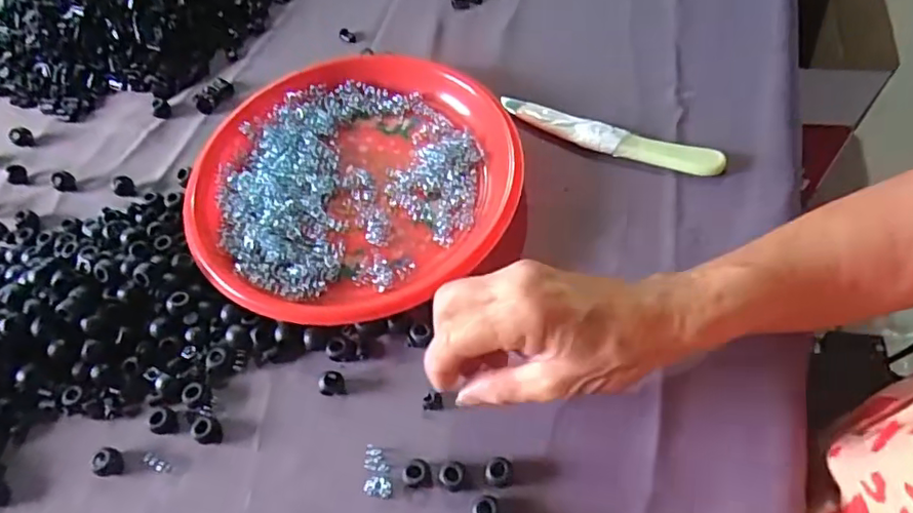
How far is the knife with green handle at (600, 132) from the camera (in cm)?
44.5
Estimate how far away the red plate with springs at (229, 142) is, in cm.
43.4
